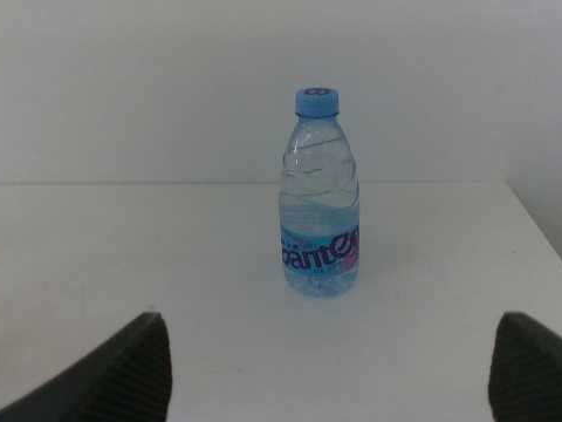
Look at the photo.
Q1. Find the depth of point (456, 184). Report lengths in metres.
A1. ~0.647 metres

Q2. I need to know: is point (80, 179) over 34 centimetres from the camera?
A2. Yep

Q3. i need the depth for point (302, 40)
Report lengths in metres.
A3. ~0.575 metres

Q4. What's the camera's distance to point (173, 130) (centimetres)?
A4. ~63.6 centimetres

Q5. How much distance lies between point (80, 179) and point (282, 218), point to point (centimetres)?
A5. ~36.1 centimetres

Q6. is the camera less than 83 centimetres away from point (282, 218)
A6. Yep

